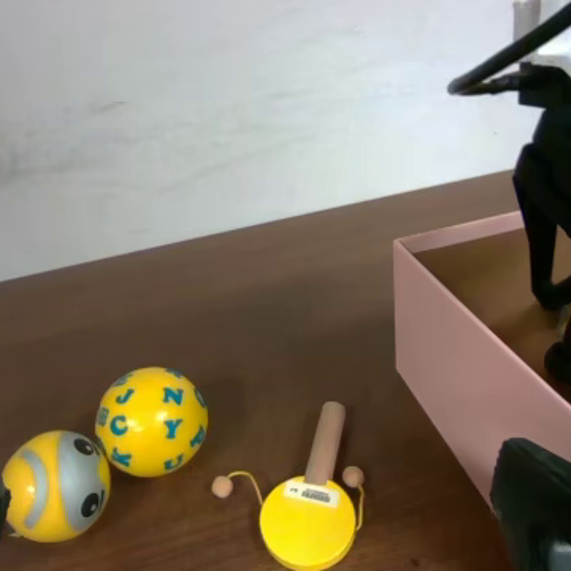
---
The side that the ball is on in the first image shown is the left.
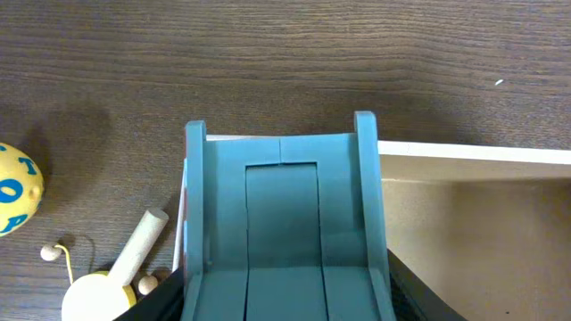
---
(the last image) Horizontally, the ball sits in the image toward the left.
